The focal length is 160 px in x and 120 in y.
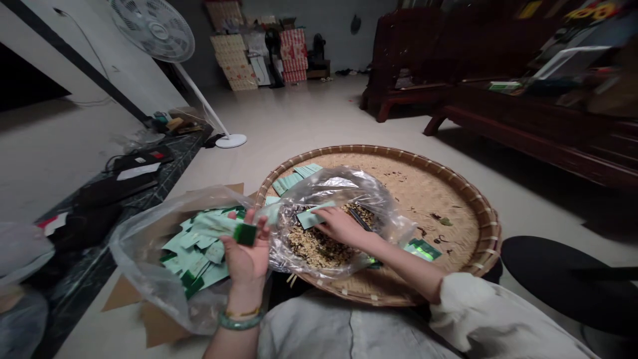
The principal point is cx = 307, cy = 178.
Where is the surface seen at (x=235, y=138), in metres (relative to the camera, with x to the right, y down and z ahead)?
(-0.819, -0.606, 1.764)

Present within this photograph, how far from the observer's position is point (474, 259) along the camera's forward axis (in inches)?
13.51

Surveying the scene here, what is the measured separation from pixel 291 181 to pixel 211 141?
165.3 centimetres

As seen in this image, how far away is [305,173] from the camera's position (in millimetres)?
649

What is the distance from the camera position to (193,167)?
4.963 feet

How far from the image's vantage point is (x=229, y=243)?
24.1cm

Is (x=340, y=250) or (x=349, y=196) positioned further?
(x=349, y=196)

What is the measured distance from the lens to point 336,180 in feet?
1.259

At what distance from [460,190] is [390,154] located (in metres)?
0.294

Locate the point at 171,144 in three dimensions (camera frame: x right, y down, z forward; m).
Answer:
(-1.468, -0.501, 1.674)

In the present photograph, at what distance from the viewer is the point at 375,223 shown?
408 mm

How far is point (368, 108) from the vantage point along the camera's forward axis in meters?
2.086

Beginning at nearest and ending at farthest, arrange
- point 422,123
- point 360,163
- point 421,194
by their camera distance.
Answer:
point 421,194 < point 360,163 < point 422,123

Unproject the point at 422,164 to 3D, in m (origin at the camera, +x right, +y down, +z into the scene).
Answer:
(0.442, -0.074, 0.600)

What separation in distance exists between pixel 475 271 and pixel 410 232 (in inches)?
5.79

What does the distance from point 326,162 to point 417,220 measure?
0.448 m

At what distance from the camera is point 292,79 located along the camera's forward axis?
3927 millimetres

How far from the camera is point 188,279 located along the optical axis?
0.431 meters

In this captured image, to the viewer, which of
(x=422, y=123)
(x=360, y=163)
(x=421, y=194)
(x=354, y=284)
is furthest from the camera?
(x=422, y=123)

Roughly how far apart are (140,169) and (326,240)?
1699 mm

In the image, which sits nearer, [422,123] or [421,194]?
[421,194]

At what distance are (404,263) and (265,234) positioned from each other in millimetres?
255
